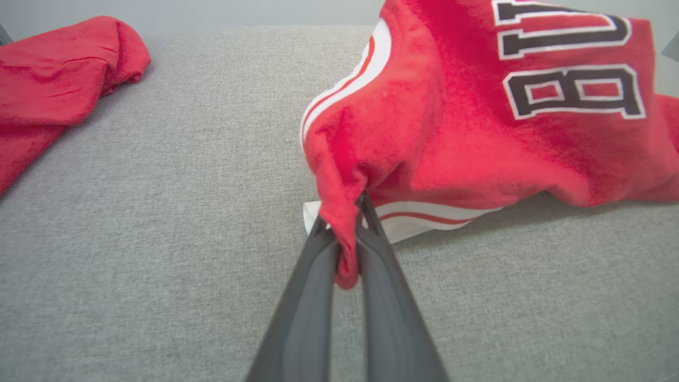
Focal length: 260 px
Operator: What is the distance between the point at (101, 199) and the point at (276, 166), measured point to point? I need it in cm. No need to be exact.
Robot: 11
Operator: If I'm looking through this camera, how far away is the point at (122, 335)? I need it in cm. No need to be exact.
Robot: 11
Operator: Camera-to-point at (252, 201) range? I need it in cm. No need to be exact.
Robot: 15
